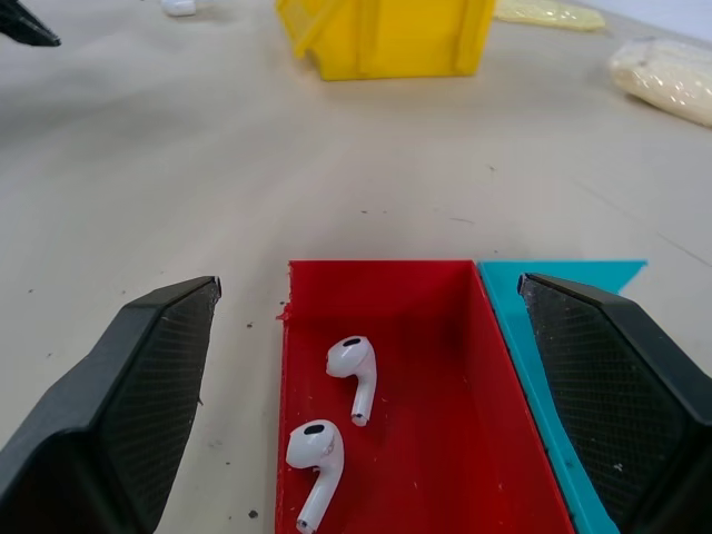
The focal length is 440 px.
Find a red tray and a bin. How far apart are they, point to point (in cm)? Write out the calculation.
Red tray: at (448, 458), depth ≈ 15.8 cm
Bin: at (357, 39), depth ≈ 34.0 cm
Offset across the image ≈ 24.9 cm
Depth offset = 34.0 - 15.8 = 18.2 cm
Distance = √(offset across the image² + depth offset²) = √(24.9² + 18.2²) = 30.8 cm
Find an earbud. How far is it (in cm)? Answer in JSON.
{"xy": [352, 356], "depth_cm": 16.8}
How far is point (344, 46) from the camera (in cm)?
34.3
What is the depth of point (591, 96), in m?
0.41
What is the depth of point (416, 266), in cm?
17.6
